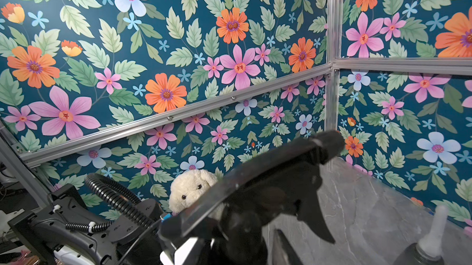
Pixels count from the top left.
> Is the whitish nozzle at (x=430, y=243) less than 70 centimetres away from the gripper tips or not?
Yes.
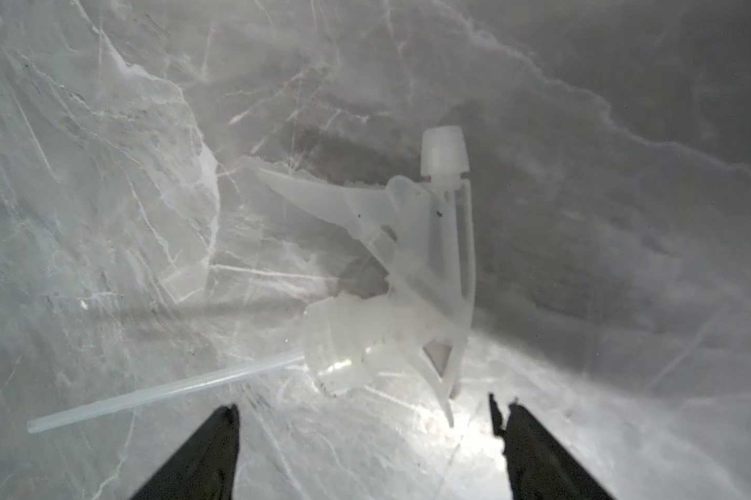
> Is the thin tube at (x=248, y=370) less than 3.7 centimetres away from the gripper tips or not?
No.
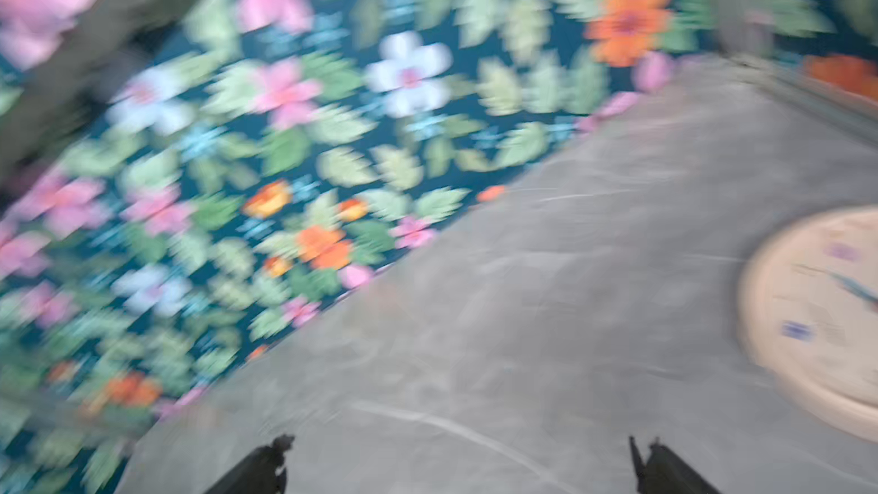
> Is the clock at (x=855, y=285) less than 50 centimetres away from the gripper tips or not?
Yes.
